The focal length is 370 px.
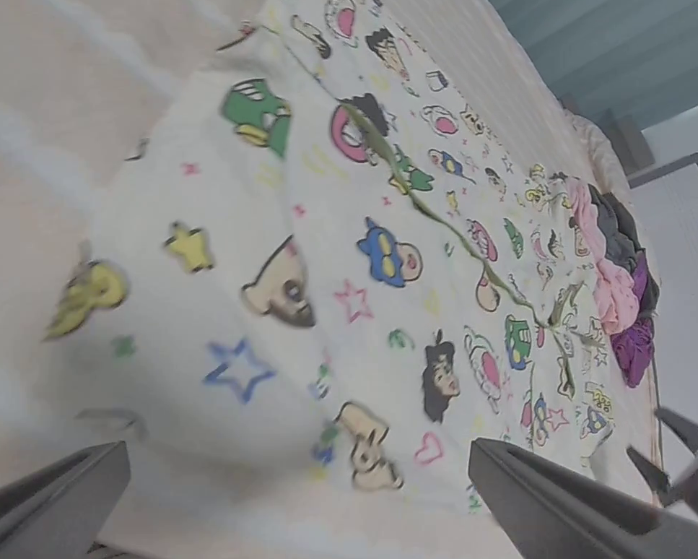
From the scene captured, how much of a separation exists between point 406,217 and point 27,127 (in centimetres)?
22.1

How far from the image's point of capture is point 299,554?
15.1 cm

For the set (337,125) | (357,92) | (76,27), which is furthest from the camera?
(357,92)

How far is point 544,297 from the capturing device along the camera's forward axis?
40.4 cm

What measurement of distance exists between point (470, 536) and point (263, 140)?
0.931 ft

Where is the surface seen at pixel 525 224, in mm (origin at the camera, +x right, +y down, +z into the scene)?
(213, -64, 433)

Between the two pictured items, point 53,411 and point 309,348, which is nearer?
point 53,411

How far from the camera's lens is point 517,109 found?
2.158 ft

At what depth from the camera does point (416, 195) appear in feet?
0.884

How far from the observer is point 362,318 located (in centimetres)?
20.0

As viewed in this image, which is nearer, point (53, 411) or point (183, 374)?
point (53, 411)

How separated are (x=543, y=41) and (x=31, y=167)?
175.7 cm

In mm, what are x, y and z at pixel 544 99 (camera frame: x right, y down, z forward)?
(577, -507, 965)

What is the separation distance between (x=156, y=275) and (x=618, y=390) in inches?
33.28

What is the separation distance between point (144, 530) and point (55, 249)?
11.1 cm

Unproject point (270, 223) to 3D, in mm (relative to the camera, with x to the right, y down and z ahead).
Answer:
(-34, -25, 161)

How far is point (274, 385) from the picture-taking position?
0.150 meters

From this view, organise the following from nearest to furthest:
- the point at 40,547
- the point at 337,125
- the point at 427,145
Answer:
the point at 40,547
the point at 337,125
the point at 427,145

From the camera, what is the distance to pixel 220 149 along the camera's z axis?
0.154 metres

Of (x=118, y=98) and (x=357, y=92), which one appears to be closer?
(x=118, y=98)

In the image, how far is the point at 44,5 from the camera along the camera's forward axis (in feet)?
0.378

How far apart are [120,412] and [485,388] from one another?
24.2 cm

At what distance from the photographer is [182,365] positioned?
12.7cm
